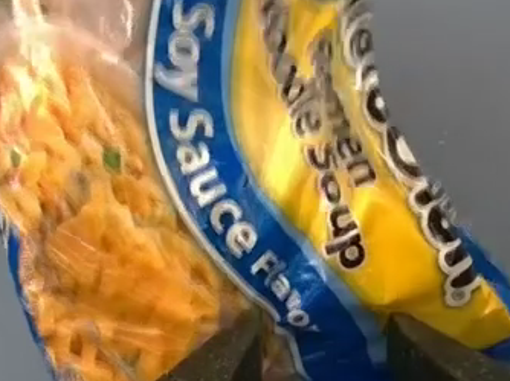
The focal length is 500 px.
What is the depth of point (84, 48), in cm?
9.8
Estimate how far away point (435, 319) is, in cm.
10.3
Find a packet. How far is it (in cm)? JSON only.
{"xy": [162, 112], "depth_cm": 9.8}
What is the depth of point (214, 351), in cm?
8.4
